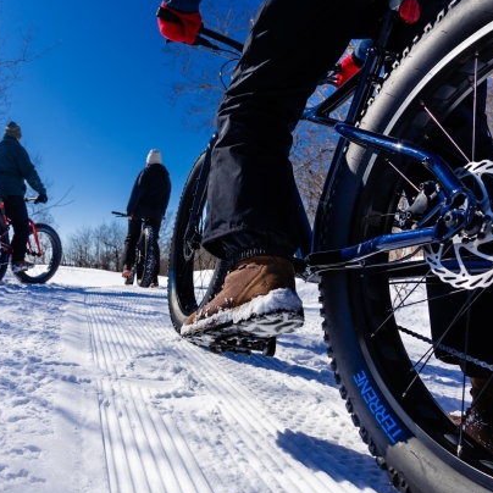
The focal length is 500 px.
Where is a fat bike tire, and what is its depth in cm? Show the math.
Pixel: (190, 261)
Endpoints: (178, 333), (197, 158)
Span in pixels = √((197 - 178)² + (333 - 158)²) = 176 px
Physical span ≈ 55.2 cm
Depth = focal length × physical span / span in pixels = 500 × 55.2 / 176 = 156.8 cm
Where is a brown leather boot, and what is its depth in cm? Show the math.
Pixel: (250, 302)
Endpoints: (181, 332), (294, 283)
Span in pixels = √((294 - 181)² + (332 - 283)²) = 123 px
Physical span ≈ 19.5 cm
Depth = focal length × physical span / span in pixels = 500 × 19.5 / 123 = 79.3 cm
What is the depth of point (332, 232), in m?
0.817
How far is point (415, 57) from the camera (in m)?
0.710
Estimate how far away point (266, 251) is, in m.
0.830
